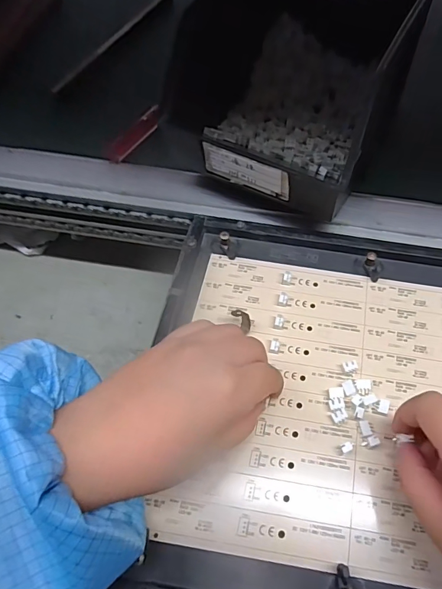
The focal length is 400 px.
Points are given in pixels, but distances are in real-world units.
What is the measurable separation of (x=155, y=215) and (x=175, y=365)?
0.194 metres

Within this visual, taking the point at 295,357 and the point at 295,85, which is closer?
the point at 295,357

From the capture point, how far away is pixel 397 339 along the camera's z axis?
286 mm

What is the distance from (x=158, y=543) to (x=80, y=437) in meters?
0.098

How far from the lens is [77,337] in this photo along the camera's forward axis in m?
0.433

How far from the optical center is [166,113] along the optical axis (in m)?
0.320

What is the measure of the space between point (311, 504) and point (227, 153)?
249 mm

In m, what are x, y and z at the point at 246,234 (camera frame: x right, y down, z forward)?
(0.023, -0.049, 0.343)

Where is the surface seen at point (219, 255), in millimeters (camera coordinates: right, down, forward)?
(1, -31, 339)

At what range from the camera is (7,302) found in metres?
0.458

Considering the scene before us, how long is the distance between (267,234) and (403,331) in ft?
0.443

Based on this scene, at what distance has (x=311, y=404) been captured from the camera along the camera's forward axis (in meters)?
0.267

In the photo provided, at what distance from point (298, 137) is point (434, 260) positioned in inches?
6.75

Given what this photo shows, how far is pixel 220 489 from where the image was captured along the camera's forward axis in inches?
9.68

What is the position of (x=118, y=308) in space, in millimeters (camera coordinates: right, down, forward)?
(-103, 17, 436)

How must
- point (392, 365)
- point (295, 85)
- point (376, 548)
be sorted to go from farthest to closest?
point (295, 85), point (392, 365), point (376, 548)

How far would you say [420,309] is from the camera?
11.66 inches

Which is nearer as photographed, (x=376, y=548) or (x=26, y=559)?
(x=26, y=559)

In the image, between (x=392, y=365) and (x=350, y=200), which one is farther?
(x=350, y=200)

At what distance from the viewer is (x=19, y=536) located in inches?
6.91

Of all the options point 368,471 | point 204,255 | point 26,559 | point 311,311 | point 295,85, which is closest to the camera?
point 26,559

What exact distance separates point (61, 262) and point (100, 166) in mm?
133

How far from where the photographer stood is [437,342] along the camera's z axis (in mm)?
281
